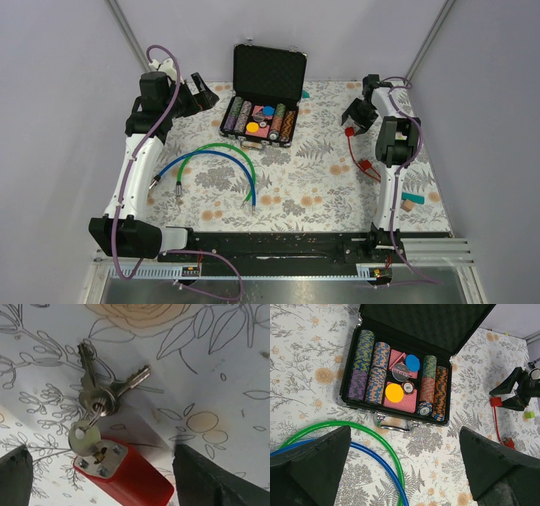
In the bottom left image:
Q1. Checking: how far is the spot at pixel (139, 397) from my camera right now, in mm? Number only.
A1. 134

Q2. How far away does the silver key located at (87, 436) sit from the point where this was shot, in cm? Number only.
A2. 13.6

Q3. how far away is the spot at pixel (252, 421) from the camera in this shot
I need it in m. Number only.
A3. 0.135

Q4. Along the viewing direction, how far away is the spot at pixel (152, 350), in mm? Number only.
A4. 119

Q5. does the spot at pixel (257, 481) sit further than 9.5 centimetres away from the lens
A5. yes

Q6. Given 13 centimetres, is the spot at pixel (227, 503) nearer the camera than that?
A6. yes

